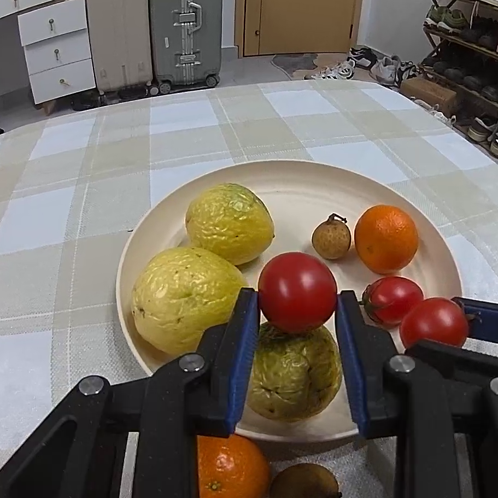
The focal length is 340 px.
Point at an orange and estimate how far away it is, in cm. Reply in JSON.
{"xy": [386, 235], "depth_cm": 22.1}
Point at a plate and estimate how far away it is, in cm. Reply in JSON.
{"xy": [300, 193], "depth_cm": 30.0}
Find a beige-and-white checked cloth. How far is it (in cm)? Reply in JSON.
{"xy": [21, 232], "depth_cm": 24.3}
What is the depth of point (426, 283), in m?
0.23
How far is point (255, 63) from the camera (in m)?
2.30
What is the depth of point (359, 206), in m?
0.29
